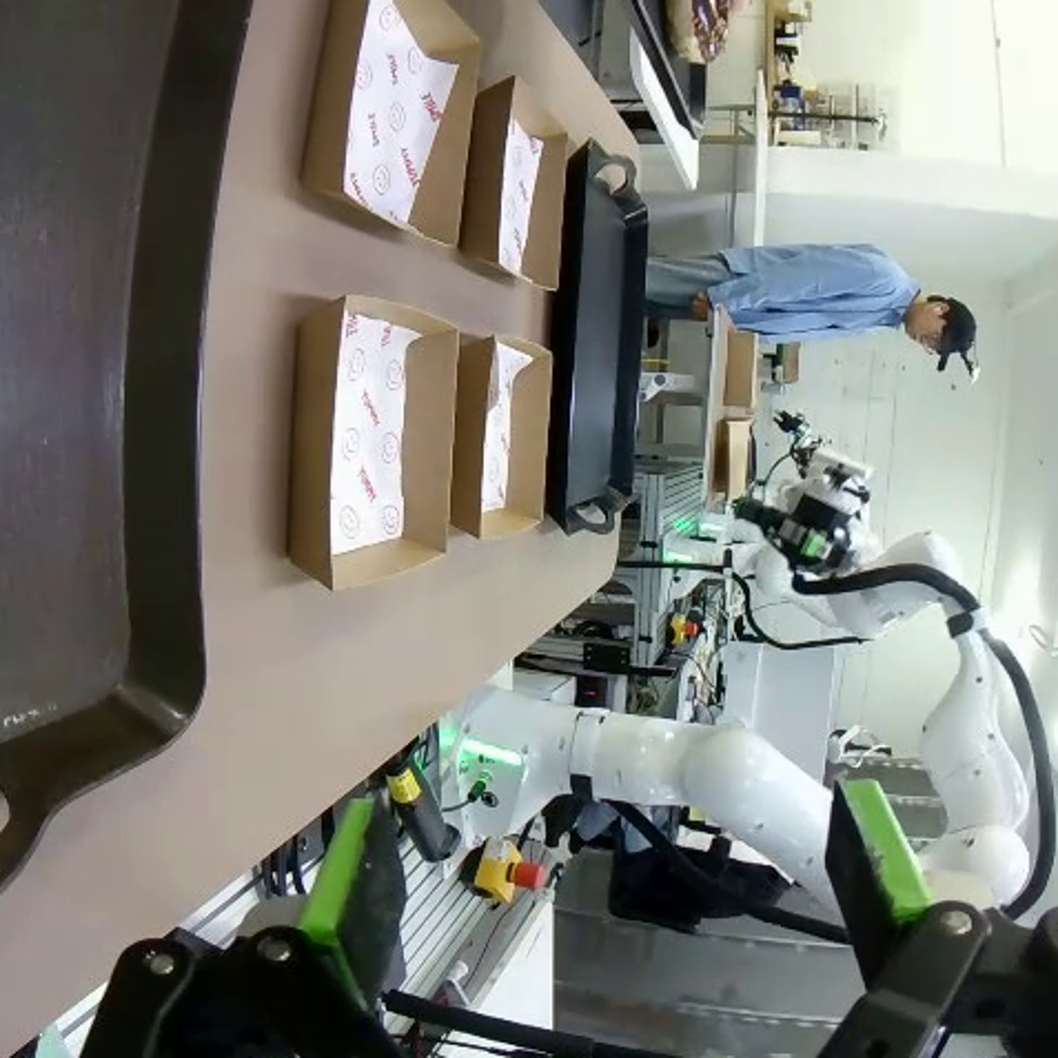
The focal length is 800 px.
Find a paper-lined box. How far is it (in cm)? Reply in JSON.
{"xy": [375, 367], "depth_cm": 43.9}
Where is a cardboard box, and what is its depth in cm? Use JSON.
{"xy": [429, 360], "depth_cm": 47.7}
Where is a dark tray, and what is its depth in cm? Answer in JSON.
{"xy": [78, 120], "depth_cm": 20.2}
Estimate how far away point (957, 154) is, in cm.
405.3
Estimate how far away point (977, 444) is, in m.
4.754
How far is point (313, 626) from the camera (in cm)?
40.1
